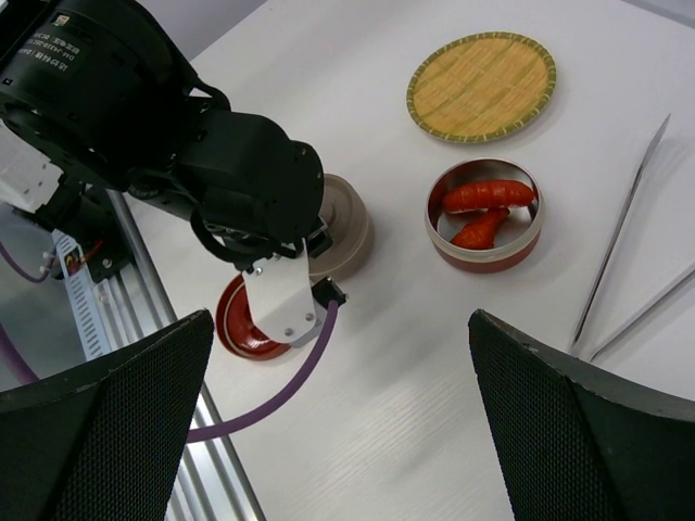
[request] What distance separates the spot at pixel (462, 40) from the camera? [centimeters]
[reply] 56.4 centimeters
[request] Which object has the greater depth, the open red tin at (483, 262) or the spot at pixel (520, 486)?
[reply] the open red tin at (483, 262)
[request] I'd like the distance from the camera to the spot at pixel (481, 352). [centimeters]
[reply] 13.7 centimeters
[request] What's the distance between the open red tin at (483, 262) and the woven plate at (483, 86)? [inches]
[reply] 10.3 inches
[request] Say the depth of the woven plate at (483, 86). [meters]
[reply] 0.536 meters
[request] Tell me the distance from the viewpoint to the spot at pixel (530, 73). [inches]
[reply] 20.2 inches
